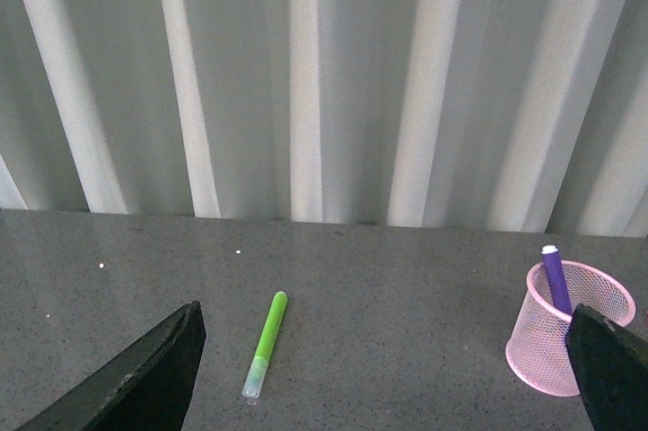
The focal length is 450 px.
Query: How far from the tips of my gripper is the purple pen at pixel (x=555, y=278)? No need to be exact. Reply in plain English.
Result: Distance from the claw tips to the purple pen at pixel (x=555, y=278) is estimated at 370mm.
Query: Does the robot need to move its hand up or down, as its camera sees things, to point at the lime-green marker at pixel (x=268, y=341)? Reply in plain English.
Result: In the gripper's camera frame, the direction toward the lime-green marker at pixel (x=268, y=341) is down.
Query: Relative to the gripper, is the lime-green marker at pixel (x=268, y=341) on the left?
Result: Yes.
Query: how far forward must the claw go to be level with the lime-green marker at pixel (x=268, y=341)
No need to be exact. Reply in plain English.
Result: The forward distance from the fingertips along the gripper's axis to the lime-green marker at pixel (x=268, y=341) is 250mm.
